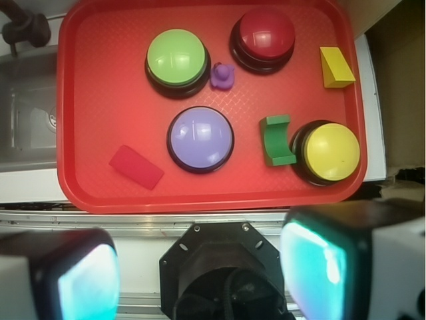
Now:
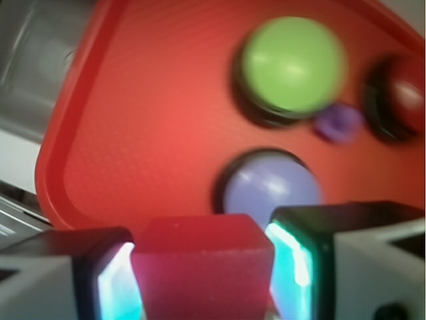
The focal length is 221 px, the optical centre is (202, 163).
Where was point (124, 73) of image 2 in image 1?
[89, 103]
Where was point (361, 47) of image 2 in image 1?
[223, 24]
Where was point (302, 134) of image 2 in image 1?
[206, 92]
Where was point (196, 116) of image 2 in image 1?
[139, 110]
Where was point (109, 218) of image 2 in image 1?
[114, 192]
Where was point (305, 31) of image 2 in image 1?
[174, 35]
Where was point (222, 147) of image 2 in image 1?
[163, 121]
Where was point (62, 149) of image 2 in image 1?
[70, 162]
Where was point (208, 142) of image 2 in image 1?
[153, 122]
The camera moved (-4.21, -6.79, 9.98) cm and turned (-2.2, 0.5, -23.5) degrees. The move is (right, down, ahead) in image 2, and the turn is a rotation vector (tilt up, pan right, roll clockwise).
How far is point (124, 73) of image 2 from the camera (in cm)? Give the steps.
In image 1: (89, 103)
Lens distortion: small
With the camera's turn undone = (89, 103) rotated by (2.2, -0.5, 23.5) degrees = (121, 52)
Shift in y = 52 − 73 = -21 px
Pixels from centre = 52 − 163 = -111 px
Depth = (focal length × move down − pixels from centre × move ahead) ÷ shift = (221 × (-6.79) − (-111) × 9.98) ÷ (-21) = (-1500.59 − (-1107.78)) ÷ (-21) = -392.81 ÷ (-21) = 18.7 cm
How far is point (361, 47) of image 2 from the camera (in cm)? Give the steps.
In image 1: (223, 24)
Lens distortion: too large to triangulate
Estimated depth ≈ 18.2 cm
